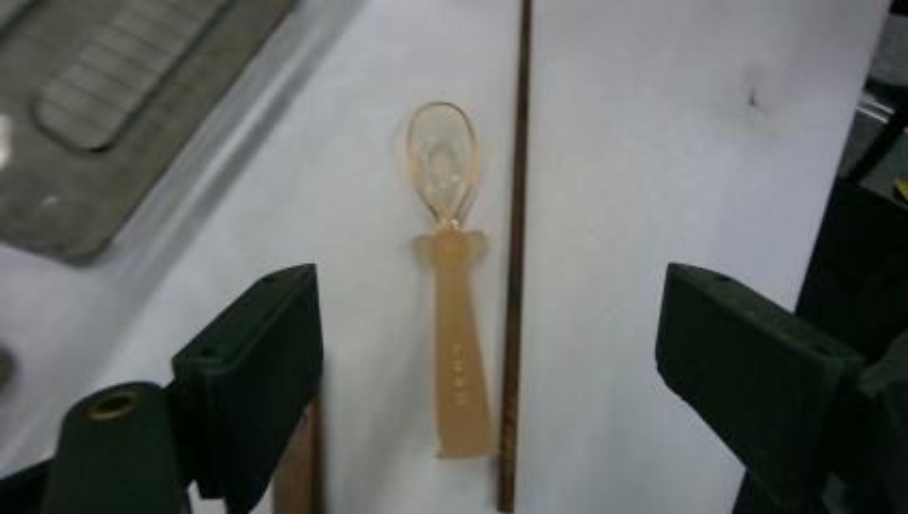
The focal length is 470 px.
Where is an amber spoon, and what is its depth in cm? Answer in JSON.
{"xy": [450, 281], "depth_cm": 16.8}
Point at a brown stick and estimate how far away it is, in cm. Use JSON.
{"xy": [515, 258], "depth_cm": 18.3}
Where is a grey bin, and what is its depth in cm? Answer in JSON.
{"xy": [114, 101], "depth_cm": 14.3}
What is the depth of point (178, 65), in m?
0.160
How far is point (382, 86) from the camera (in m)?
0.200
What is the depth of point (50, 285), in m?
0.167
